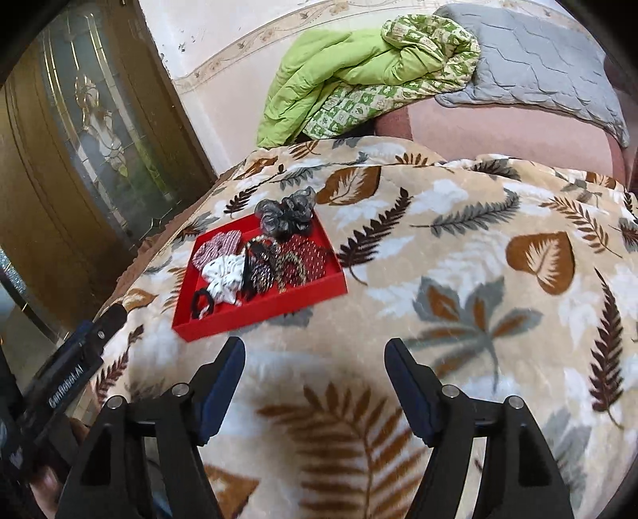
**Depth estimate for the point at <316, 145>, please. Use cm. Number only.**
61.7

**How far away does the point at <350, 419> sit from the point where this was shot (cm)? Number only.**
18.4

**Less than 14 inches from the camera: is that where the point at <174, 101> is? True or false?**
false

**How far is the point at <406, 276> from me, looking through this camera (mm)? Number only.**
288

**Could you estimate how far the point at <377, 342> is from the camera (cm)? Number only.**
23.6

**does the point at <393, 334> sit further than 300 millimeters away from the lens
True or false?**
false

